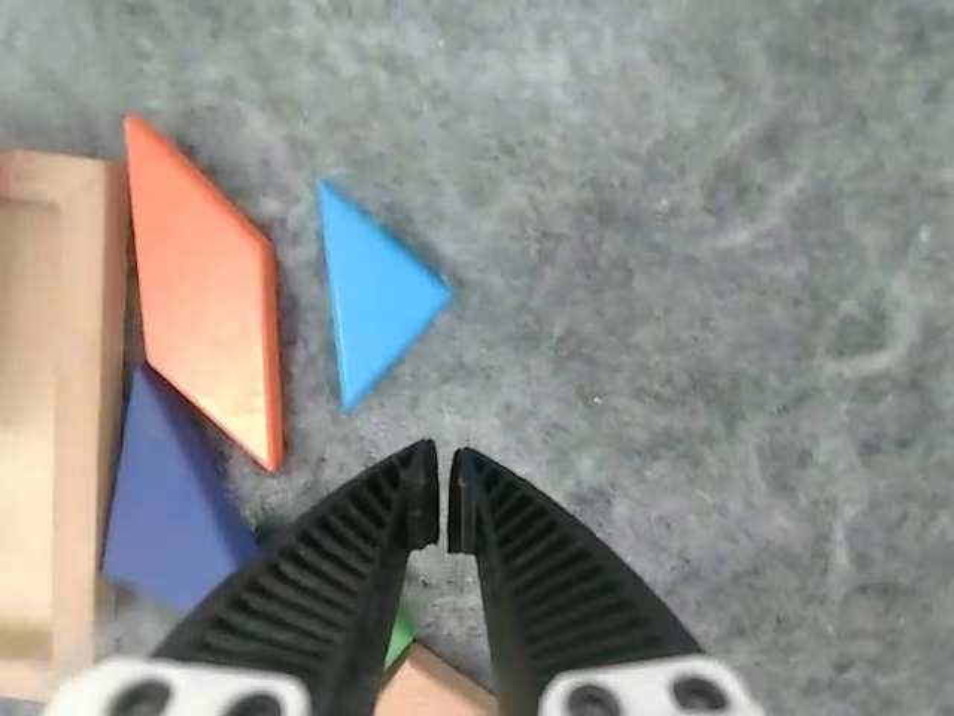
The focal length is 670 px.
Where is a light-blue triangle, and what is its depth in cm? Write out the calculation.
Position in the image: (374, 291)
Endpoints: (329, 295), (443, 282)
Span in pixels = sqrt((443 - 329)**2 + (295 - 282)**2) = 115 px
Real span ~ 2.3 cm
Distance = focal length * real span / span in pixels = 670 * 2.3 / 115 = 13.4 cm
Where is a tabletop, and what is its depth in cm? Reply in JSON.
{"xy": [716, 224], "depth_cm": 13.9}
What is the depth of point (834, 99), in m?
0.134
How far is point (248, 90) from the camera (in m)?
0.135
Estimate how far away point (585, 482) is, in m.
0.150
